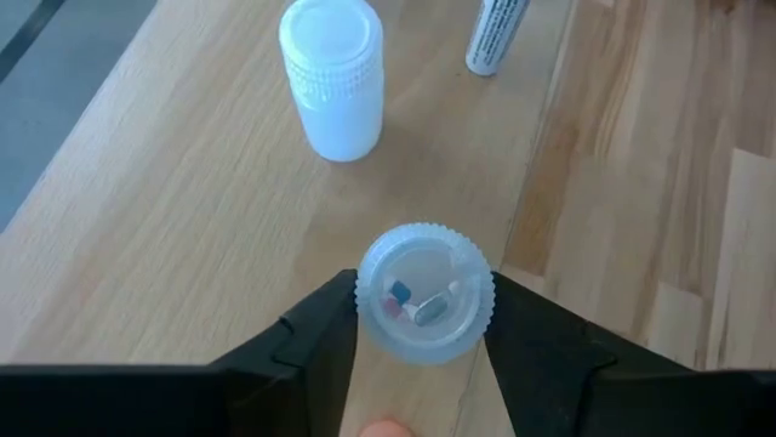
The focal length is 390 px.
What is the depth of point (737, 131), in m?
0.351
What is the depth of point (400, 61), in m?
0.188
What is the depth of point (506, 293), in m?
0.091
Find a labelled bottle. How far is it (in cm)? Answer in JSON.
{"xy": [486, 43], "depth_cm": 16.9}
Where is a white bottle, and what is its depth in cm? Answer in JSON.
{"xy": [330, 28], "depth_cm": 12.0}
